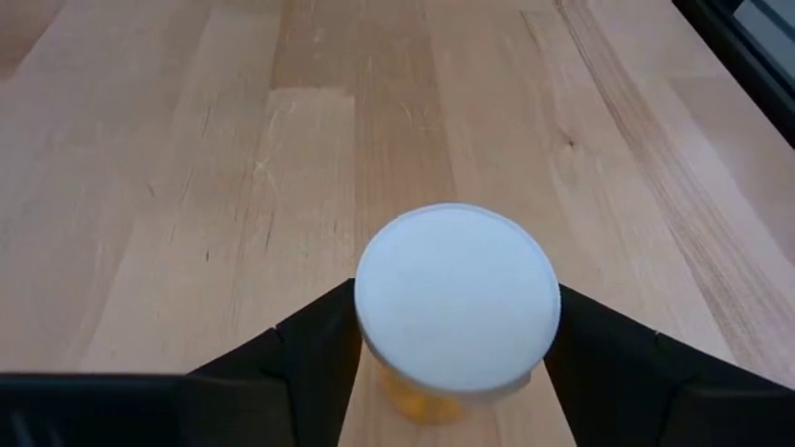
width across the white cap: 4.4cm.
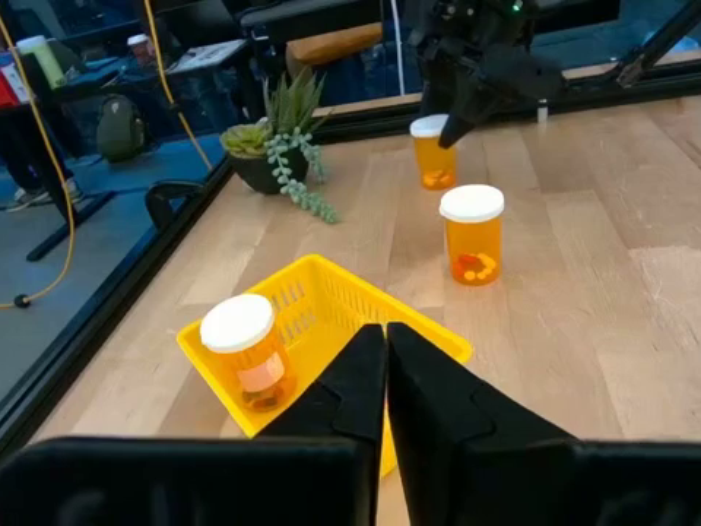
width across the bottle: 3.7cm.
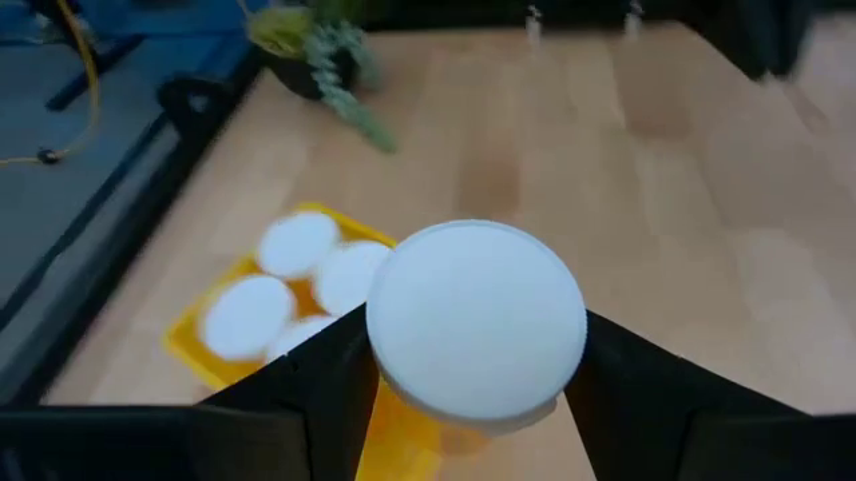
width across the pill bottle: 4.3cm.
